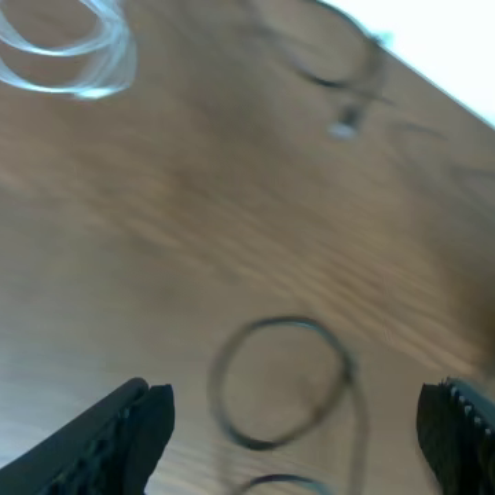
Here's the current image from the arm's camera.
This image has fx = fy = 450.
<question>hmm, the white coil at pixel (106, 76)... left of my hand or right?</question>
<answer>left</answer>
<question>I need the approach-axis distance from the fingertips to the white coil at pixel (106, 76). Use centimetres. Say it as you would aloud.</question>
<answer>thirty-five centimetres</answer>
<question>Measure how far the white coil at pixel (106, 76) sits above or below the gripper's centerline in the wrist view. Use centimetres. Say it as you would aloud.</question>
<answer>four centimetres up</answer>
